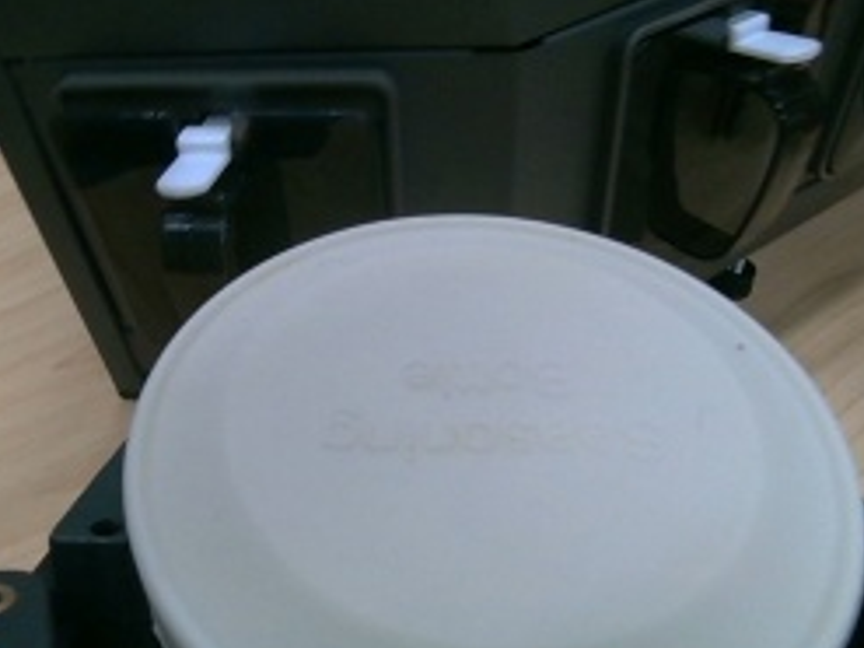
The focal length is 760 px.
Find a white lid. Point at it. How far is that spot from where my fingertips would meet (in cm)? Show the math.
Where the fingertips would meet: pixel (426, 451), depth ~ 11.2 cm
White lid: pixel (494, 499), depth ~ 6.8 cm
Ahead = object depth - fingertip depth = 6.8 - 11.2 = -4.4 cm
Right of the fingertips ~ 0.2 cm
Down from the fingertips ~ 0.2 cm
Straight-line distance = sqrt(ahead**2 + right**2 + down**2) = sqrt((-4.4)**2 + 0.2**2 + 0.2**2) = 4.4 cm
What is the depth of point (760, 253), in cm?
28.3
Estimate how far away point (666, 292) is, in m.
0.086
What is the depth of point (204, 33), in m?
0.155
